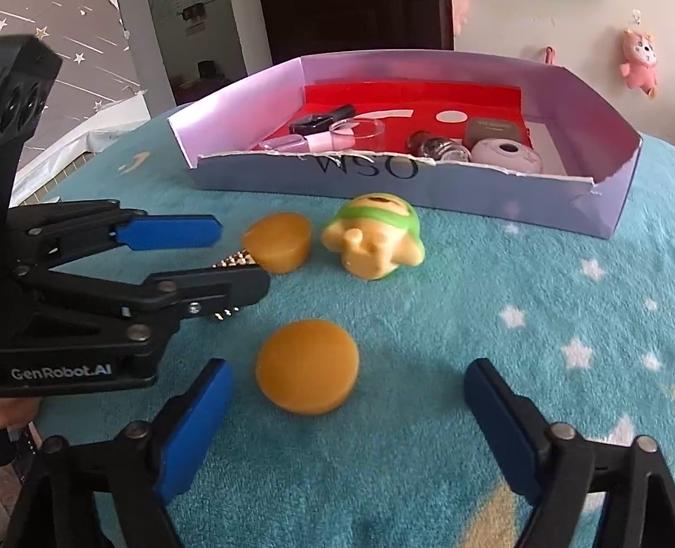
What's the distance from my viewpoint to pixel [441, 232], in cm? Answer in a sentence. The estimated depth of pixel [441, 232] from the camera is 17.8cm.
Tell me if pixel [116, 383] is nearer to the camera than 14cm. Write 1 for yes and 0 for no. 1
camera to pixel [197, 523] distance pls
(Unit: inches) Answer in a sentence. From where the picture was taken, pixel [197, 523] is about 3.4in away.
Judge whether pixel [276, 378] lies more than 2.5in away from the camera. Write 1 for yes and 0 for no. 1
